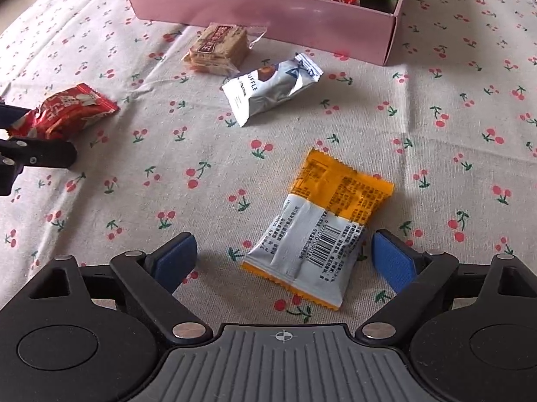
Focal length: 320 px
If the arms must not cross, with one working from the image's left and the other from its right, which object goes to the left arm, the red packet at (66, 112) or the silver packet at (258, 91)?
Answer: the red packet
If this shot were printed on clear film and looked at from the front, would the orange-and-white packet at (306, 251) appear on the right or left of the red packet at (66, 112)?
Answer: right
